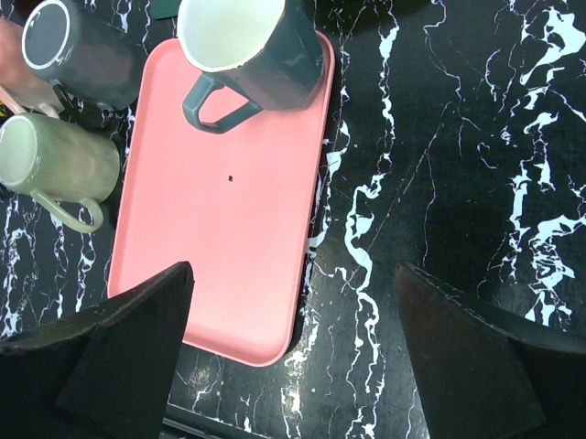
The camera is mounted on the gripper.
Is the mug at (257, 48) outside the sphere of radius 0.06 metres centered on the gripper fingertips?
Yes

Toward the pink tray at (221, 203), does the mug need to move up or down in the image?
Down

versus the mug, is the pink tray at (221, 203) farther or closer in camera depth?
Farther

Which way do you shift the gripper sideways to widen the gap between it and the pink tray at (221, 203)?
Right

